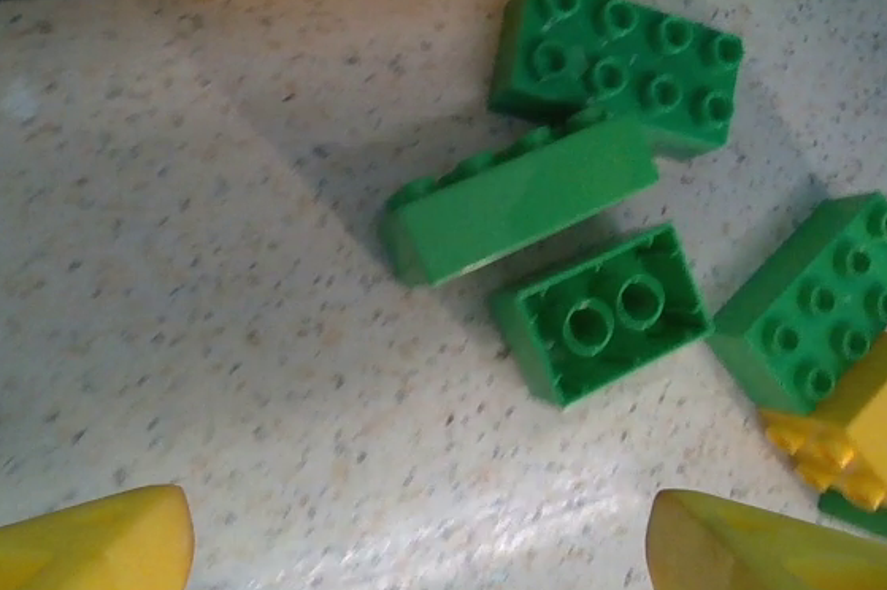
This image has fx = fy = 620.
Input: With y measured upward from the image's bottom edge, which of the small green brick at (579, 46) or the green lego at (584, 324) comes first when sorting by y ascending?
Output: the green lego
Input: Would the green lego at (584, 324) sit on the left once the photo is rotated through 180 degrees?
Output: yes
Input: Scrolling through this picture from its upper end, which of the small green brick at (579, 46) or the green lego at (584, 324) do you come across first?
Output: the small green brick
